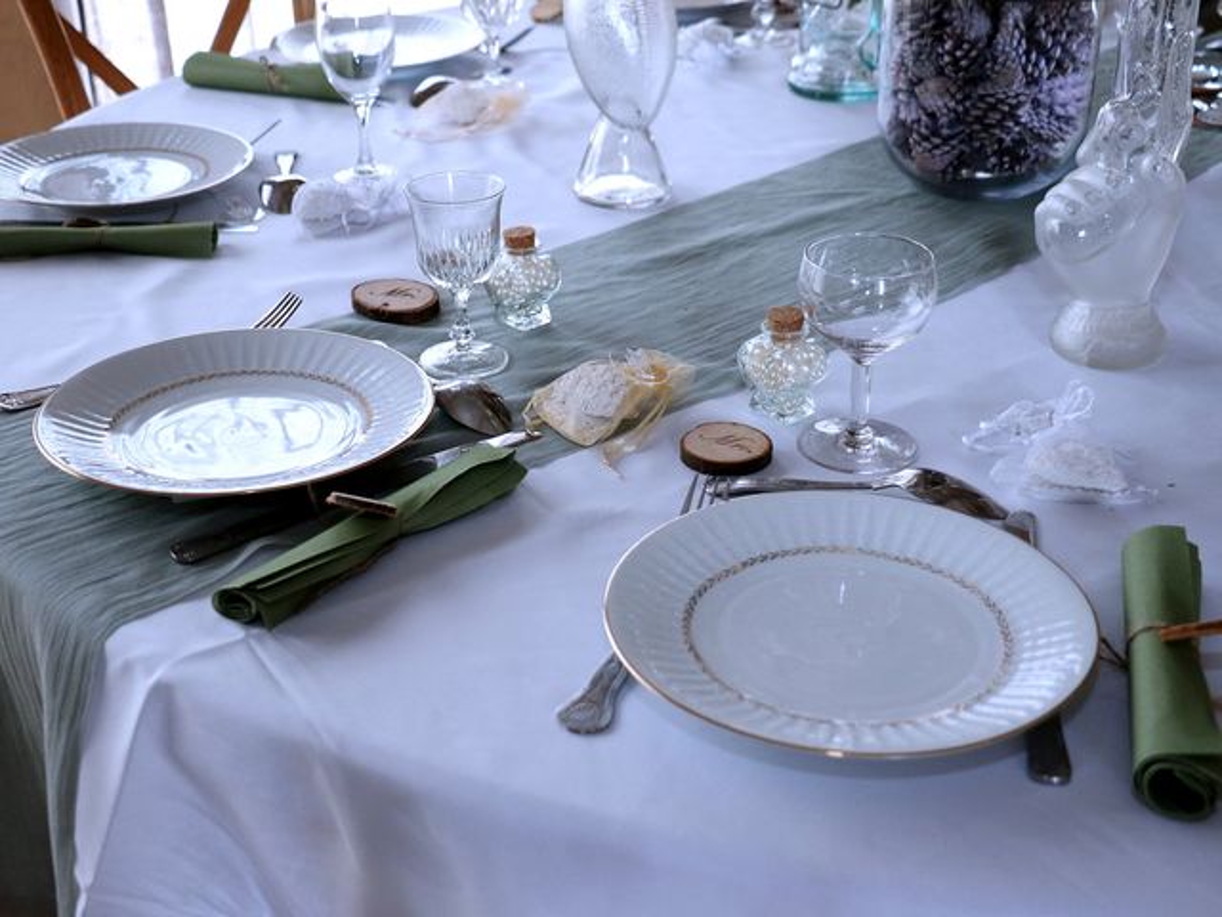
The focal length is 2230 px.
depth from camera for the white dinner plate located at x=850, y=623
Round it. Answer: 1.1 metres
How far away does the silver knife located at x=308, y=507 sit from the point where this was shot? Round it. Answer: 1.3 metres
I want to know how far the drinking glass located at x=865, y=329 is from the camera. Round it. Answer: 1.3 metres
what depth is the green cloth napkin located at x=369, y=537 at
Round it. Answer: 1.2 metres
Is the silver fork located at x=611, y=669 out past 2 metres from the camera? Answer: no
